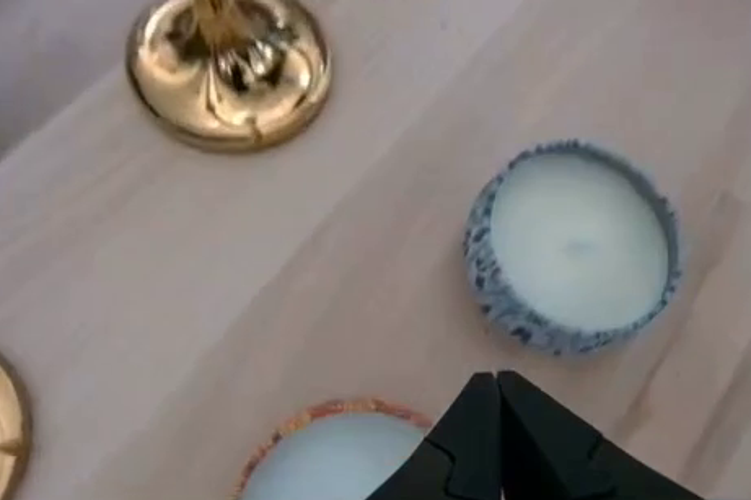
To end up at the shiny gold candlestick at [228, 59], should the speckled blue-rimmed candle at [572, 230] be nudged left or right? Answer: left
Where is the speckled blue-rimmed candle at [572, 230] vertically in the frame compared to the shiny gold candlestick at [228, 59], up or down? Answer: down
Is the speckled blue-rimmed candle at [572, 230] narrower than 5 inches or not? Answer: yes
